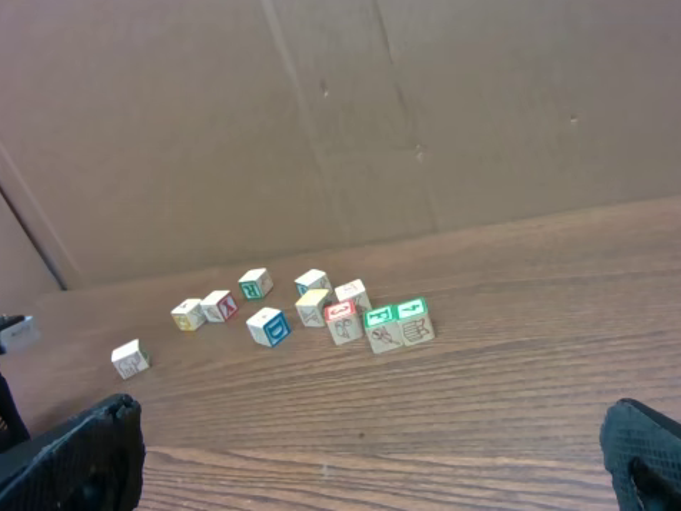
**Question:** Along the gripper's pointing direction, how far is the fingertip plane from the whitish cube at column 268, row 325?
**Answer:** Approximately 13.8in

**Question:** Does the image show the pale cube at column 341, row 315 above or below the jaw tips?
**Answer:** Above

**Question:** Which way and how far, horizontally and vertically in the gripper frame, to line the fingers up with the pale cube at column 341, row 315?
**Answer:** Left: 1.8in and down: 7.1in

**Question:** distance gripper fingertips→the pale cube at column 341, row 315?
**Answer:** Approximately 14.7in

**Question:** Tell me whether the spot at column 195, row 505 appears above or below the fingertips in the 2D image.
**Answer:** Below

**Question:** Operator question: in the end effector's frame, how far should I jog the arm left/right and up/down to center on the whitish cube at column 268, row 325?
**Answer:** Left: 5.0in and down: 8.3in

